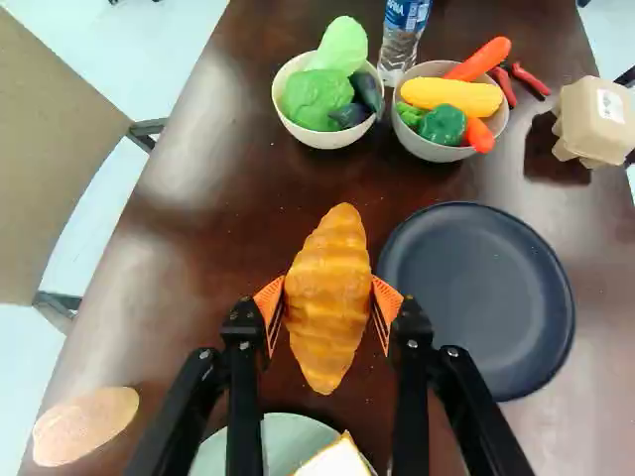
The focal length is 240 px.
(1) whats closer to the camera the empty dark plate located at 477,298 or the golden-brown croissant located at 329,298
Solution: golden-brown croissant
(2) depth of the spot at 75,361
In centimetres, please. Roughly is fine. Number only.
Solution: 30
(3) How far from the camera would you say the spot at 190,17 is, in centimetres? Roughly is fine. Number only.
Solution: 157
